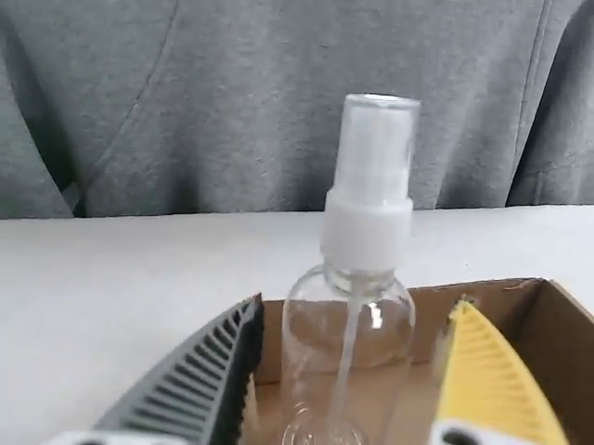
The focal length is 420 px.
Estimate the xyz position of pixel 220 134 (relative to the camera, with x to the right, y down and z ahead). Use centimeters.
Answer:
(-5.3, -6.0, 28.6)

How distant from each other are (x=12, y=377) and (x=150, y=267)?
0.300 ft

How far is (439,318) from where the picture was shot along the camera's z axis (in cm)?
20.0

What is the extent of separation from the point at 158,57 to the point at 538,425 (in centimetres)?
26.3

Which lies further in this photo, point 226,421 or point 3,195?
point 3,195

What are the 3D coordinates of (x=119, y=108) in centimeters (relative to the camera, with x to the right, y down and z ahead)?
(-11.9, -7.6, 28.0)

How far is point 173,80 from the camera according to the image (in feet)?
0.873

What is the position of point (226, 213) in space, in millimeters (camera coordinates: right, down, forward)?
(-54, -7, 318)

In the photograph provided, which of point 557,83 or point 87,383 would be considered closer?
point 87,383

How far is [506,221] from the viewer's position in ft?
1.083

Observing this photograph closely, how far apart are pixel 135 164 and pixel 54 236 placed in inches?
2.87

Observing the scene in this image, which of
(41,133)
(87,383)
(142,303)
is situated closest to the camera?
(87,383)

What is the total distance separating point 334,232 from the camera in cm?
11.3

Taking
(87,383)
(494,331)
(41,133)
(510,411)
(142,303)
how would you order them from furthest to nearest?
(41,133), (142,303), (87,383), (494,331), (510,411)

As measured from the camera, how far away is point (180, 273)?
0.262 meters

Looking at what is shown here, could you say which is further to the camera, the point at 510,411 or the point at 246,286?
the point at 246,286

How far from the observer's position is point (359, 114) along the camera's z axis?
10.1 centimetres

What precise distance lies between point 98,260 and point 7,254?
5.9 cm

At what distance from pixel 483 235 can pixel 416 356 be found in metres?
0.139

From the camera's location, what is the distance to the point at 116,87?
27.1 cm

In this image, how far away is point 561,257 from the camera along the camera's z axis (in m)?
0.295

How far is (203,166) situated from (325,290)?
0.204 metres

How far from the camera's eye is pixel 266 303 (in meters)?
0.173
